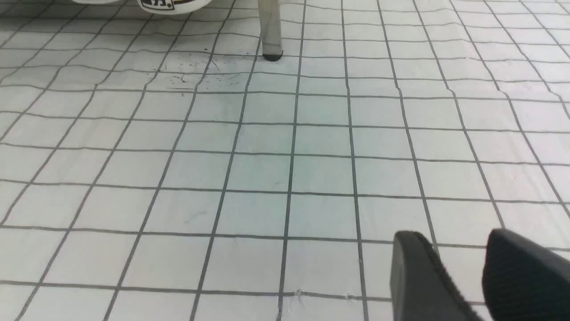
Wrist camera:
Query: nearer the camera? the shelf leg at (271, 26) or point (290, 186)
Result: point (290, 186)
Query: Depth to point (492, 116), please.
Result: 35.8 cm
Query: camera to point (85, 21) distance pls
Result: 49.3 cm
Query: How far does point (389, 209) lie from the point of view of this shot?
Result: 28.4 cm
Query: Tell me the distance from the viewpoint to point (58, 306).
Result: 23.4 cm
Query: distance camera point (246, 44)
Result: 45.0 cm
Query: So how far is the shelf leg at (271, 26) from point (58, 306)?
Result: 30.4 cm
